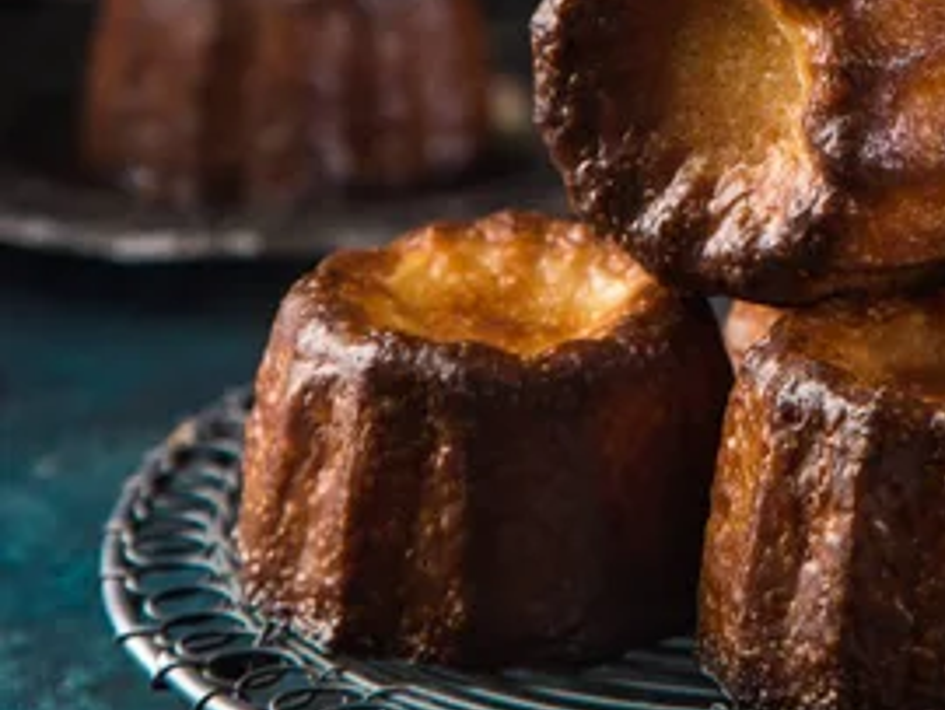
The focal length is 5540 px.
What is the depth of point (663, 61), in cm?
60.3
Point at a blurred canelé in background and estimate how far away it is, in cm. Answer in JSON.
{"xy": [285, 54], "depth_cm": 75.6}
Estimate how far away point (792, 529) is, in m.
0.581
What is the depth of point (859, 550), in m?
0.577
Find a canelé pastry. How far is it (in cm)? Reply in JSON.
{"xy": [820, 50], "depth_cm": 58.3}
